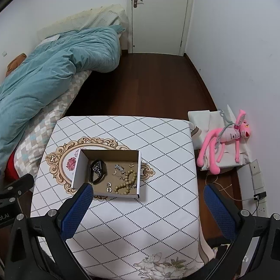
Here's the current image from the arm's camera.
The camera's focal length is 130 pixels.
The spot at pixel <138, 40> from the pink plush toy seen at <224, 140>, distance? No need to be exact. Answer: 197 cm.
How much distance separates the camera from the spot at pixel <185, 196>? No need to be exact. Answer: 35 cm.
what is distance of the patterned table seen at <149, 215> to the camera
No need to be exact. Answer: 32 cm.
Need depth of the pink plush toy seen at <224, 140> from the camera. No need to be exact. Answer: 70 cm.
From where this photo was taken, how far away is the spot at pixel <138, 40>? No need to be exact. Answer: 169 cm.
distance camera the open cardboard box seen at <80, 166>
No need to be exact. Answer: 35 cm.
